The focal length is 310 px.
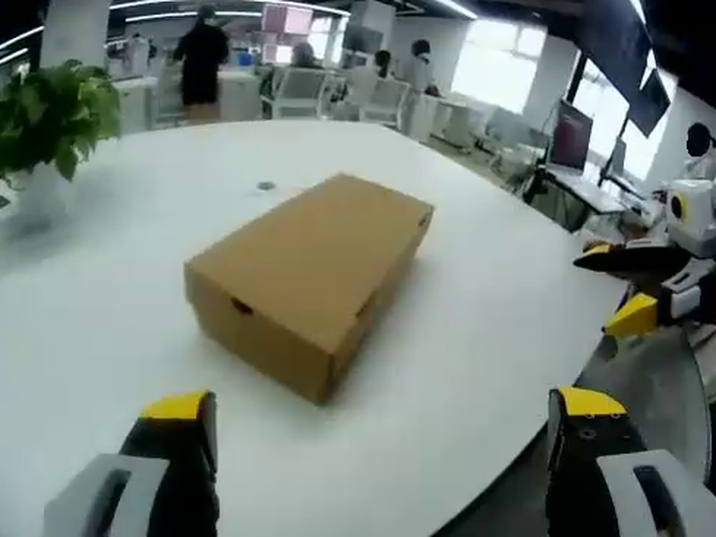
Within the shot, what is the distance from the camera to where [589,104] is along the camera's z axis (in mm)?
3141

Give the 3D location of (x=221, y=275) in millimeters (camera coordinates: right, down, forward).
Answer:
(-114, 7, 242)

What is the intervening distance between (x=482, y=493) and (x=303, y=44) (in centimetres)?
323.3

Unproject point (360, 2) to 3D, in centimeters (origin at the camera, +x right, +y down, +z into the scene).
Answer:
(-8.3, -553.8, 467.3)

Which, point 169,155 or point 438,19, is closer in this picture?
point 169,155

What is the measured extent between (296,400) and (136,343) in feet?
0.61

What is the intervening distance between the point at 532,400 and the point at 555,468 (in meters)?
0.29

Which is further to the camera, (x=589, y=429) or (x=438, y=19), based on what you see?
(x=438, y=19)

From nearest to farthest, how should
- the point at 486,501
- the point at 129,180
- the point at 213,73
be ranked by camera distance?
1. the point at 486,501
2. the point at 129,180
3. the point at 213,73

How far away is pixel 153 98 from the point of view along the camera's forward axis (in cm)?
214.7

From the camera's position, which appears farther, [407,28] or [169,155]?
[407,28]

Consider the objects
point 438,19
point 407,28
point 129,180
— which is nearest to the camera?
point 129,180

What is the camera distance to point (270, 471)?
20.4cm

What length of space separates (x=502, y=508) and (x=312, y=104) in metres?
2.91

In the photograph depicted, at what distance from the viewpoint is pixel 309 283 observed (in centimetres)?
25.6

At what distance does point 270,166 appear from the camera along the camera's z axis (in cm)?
67.9

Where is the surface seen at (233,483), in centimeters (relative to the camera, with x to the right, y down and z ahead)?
(-10.3, 17.1, 18.8)

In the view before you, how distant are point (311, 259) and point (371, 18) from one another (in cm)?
682.9

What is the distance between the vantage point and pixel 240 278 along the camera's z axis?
0.24m

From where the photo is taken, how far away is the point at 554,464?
62 mm

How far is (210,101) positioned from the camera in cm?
226.8

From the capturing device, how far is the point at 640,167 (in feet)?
9.04

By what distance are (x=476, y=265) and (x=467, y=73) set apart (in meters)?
5.55
